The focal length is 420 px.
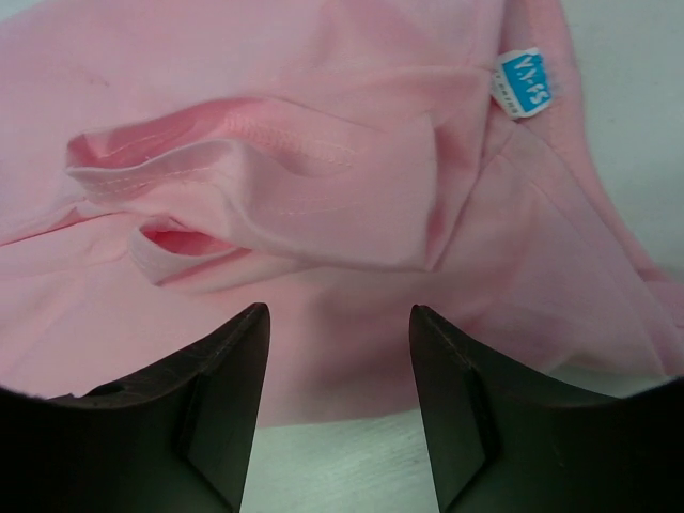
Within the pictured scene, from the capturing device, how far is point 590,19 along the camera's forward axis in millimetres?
148

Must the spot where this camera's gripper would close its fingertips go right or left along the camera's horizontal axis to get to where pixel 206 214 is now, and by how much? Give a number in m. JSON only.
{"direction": "left", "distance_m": 0.045}

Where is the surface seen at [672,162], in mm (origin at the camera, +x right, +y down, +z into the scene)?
(112, -31, 140)

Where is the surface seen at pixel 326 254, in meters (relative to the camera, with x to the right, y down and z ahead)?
(-0.004, 0.000, 0.143)

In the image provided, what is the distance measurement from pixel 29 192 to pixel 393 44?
0.675ft

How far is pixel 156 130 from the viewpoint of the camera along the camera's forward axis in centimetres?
16.0

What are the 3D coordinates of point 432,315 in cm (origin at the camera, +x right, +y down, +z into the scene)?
(2.8, 1.8, 12.7)

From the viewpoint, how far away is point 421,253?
0.503ft

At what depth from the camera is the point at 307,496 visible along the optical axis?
0.589 feet

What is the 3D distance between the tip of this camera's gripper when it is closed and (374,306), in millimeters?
28

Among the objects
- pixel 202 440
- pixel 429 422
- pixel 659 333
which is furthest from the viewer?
pixel 659 333

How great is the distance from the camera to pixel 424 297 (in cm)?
16.4

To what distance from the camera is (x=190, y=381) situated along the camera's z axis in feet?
0.264

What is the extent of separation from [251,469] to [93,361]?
0.327ft

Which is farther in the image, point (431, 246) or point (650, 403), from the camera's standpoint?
point (431, 246)

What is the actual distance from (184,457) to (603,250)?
145 mm

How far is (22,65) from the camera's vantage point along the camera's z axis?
22.7 cm

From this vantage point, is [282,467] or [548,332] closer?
[548,332]

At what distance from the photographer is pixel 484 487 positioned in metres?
0.070

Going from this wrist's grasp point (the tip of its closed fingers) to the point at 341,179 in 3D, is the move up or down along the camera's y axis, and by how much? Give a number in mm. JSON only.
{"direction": "up", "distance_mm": 49}

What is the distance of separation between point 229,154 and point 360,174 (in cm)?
5.1

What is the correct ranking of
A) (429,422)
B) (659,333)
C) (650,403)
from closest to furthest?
(650,403) → (429,422) → (659,333)

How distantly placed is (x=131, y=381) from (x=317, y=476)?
0.124m

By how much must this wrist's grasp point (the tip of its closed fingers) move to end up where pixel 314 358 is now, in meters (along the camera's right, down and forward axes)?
(-0.008, 0.025, 0.029)

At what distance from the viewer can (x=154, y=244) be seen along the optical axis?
154mm

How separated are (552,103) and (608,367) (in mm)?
96

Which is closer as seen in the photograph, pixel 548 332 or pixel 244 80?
pixel 548 332
